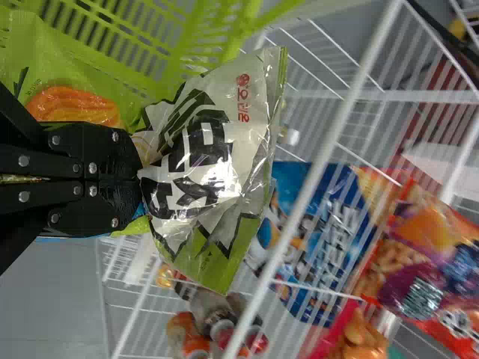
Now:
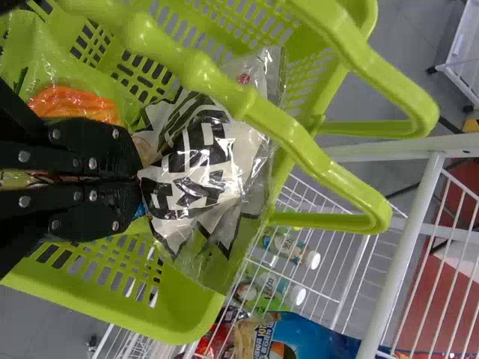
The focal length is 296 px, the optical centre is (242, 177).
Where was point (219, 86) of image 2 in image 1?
moved
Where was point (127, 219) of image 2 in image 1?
on the gripper
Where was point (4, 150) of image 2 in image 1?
on the gripper
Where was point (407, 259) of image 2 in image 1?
[366, 75]
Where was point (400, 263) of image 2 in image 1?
[359, 77]
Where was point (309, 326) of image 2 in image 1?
[286, 166]
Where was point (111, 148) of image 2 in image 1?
on the gripper
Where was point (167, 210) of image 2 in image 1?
moved
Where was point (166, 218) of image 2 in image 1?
moved
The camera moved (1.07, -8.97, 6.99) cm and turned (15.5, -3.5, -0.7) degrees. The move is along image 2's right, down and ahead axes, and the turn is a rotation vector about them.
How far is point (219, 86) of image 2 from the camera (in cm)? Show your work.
In image 1: it moved, so can't triangulate
Depth by eye ≈ 8.8 cm
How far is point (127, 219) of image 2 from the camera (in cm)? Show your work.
In image 1: it moves with the camera, so can't triangulate
Depth by eye ≈ 15.7 cm
